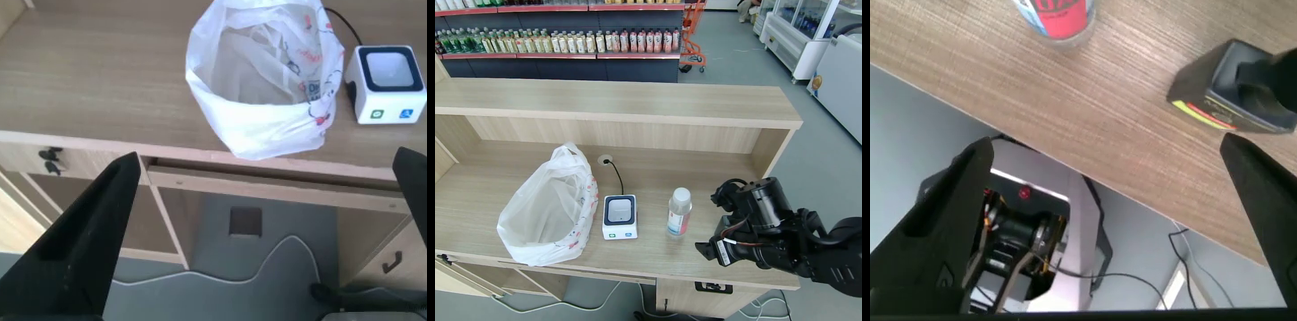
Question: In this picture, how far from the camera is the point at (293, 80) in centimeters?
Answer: 54.8 centimeters

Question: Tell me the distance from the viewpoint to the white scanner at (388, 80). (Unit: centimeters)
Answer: 47.6 centimeters

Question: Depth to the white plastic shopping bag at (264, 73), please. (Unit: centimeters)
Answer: 56.1 centimeters

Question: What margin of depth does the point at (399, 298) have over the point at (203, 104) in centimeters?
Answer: 56.6 centimeters

